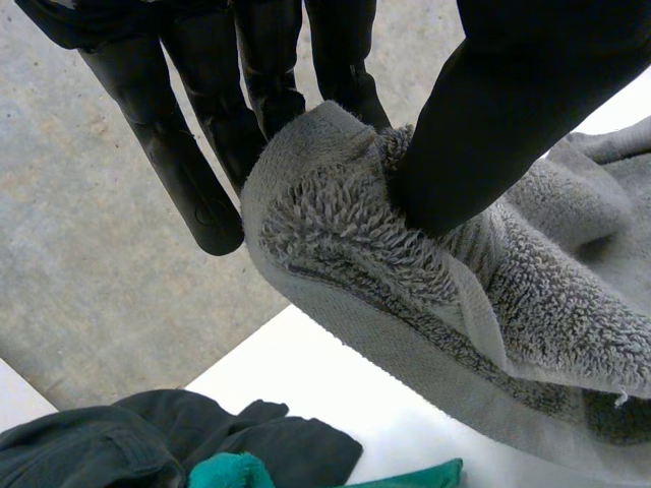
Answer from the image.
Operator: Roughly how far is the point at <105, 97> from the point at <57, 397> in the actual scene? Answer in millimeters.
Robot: 472
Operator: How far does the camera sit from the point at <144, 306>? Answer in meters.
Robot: 0.648
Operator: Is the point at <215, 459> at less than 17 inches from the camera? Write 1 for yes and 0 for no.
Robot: 1
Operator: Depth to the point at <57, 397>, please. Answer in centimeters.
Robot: 62.4
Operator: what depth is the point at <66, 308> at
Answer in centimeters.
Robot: 61.3
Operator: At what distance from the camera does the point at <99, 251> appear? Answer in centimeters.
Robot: 61.7
